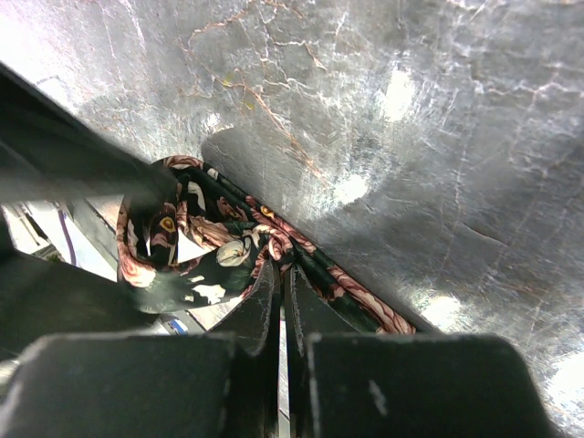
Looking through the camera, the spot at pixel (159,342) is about 1.3 inches away.
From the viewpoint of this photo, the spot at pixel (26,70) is 11.3 inches away.
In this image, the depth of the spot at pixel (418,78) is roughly 3.1 inches.
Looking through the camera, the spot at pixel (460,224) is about 3.6 inches away.
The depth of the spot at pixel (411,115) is 3.3 inches.
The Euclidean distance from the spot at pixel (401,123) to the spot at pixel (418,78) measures 0.5 inches.
